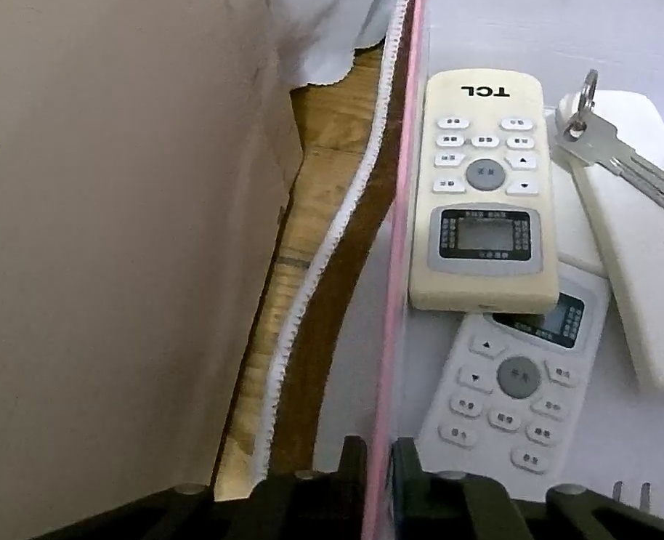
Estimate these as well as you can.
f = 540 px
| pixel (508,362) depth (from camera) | 18.4 cm. |
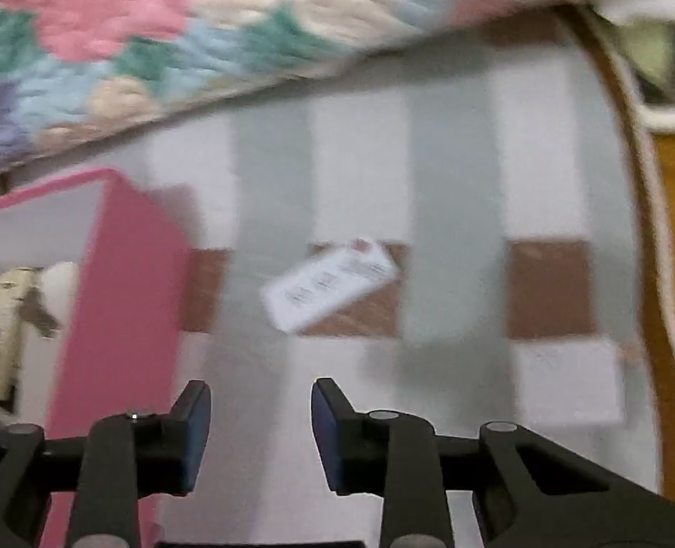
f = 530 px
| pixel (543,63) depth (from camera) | 33.3 cm. |
